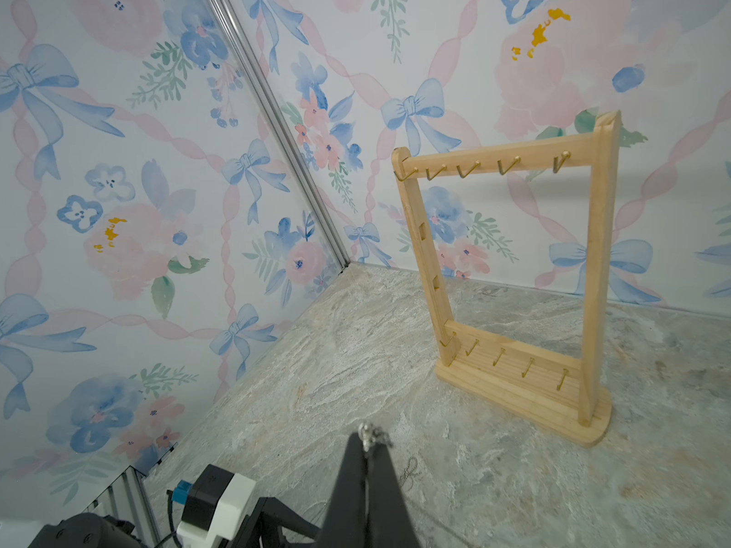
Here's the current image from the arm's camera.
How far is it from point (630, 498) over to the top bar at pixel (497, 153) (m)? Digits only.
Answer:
0.389
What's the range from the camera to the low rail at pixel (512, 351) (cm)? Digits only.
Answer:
43.7
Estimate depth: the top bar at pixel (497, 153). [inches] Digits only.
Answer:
11.7
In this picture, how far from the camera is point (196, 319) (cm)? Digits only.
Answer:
75.0
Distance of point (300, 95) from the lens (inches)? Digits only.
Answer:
29.1
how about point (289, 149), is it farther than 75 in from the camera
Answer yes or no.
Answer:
No
